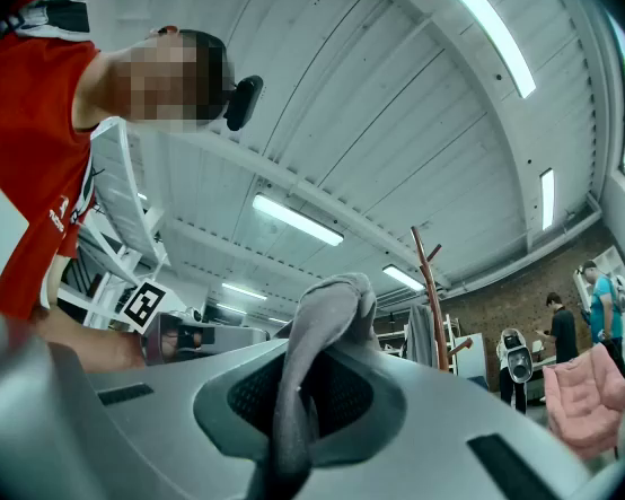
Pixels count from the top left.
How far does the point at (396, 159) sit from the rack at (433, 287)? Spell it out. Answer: one hundred fifty-three centimetres
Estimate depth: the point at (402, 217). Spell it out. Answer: two hundred nineteen centimetres
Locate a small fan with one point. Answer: no small fan in view
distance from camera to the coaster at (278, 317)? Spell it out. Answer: not in this picture
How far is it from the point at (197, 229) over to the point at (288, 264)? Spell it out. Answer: one hundred ninety-three centimetres
